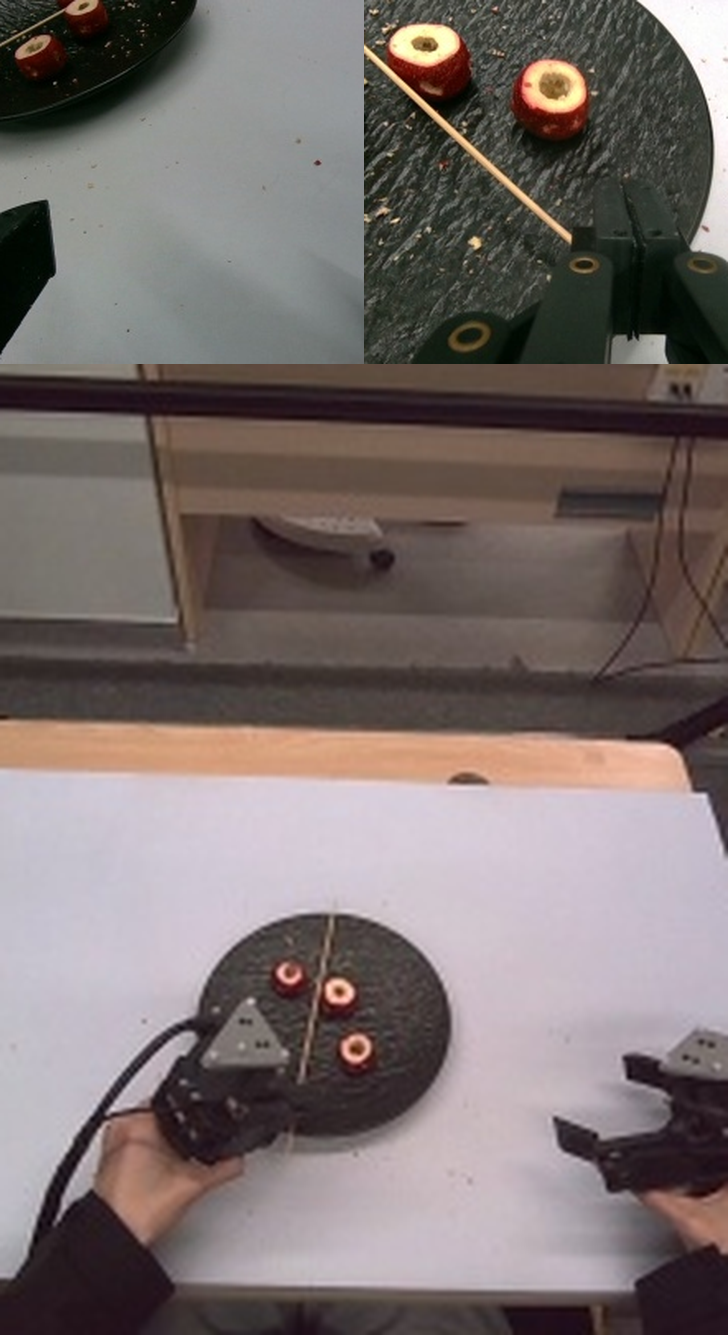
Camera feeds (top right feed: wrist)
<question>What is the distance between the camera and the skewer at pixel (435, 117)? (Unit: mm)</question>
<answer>Its depth is about 147 mm.</answer>
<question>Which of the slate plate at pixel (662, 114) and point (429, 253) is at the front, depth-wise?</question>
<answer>Point (429, 253) is closer to the camera.</answer>
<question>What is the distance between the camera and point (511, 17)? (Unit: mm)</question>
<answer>I'd say 180 mm.</answer>
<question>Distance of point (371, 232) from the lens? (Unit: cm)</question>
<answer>Estimated at 12.6 cm.</answer>
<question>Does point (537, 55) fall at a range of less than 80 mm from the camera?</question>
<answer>no</answer>
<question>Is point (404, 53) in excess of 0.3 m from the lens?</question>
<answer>no</answer>
